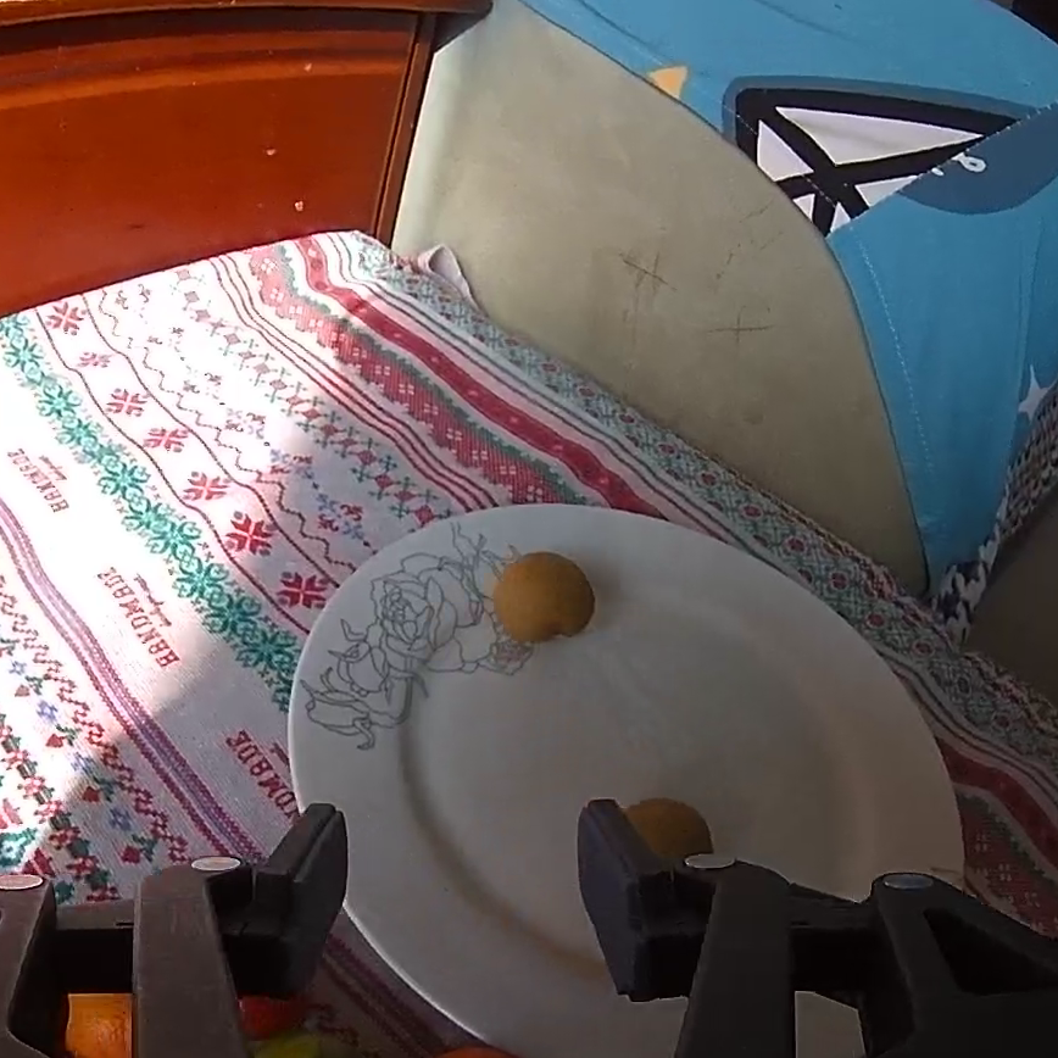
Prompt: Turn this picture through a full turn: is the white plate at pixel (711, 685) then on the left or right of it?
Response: Right

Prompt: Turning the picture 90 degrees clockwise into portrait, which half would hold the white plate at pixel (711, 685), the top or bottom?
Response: Bottom

